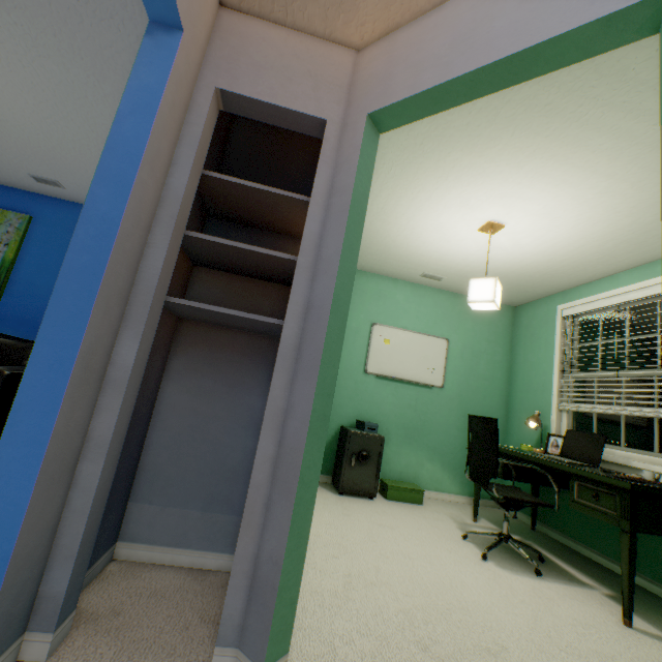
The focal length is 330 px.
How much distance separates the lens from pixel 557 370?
3512mm

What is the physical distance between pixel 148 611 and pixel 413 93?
2244 millimetres

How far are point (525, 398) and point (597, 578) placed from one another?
1.82m

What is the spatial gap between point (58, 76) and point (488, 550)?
165 inches

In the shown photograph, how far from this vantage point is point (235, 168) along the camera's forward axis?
1.99 metres

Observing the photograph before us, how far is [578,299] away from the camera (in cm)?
343

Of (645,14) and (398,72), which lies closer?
(645,14)

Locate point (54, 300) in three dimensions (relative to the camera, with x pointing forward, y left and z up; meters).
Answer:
(0.98, 0.82, 0.09)

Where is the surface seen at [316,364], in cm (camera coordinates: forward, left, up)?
(121, 5, -12)

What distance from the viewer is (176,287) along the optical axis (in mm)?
1652

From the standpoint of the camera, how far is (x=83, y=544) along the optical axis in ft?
3.55

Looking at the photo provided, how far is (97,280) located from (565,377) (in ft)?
13.3

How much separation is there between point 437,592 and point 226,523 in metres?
1.20

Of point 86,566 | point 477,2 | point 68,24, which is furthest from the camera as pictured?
point 68,24

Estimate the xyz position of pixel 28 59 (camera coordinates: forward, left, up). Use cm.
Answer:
(192, 176, 158)

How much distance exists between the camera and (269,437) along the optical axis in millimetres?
1207

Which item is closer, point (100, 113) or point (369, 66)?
point (369, 66)

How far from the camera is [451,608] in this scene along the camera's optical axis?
1.67 meters

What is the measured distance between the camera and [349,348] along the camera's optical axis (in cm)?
393

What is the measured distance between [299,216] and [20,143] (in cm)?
281

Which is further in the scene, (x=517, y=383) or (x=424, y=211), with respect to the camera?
(x=517, y=383)

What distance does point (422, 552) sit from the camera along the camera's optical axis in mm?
2273

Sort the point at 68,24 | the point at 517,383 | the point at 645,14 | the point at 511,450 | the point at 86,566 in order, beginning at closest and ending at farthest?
the point at 645,14, the point at 86,566, the point at 68,24, the point at 511,450, the point at 517,383
